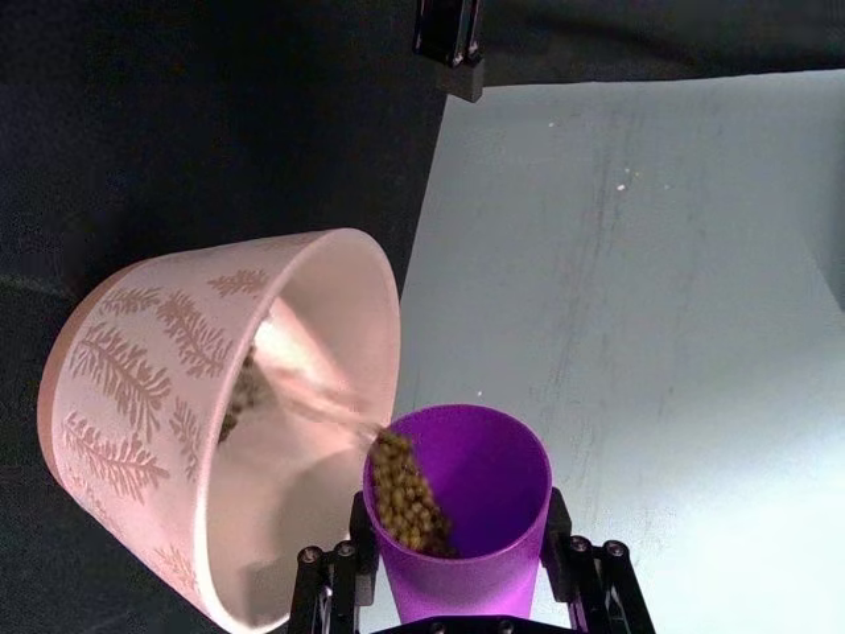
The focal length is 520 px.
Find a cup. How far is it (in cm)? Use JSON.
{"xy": [145, 363], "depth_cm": 13.4}
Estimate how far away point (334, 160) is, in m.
0.313
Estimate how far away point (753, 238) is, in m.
0.675
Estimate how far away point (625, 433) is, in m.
0.670
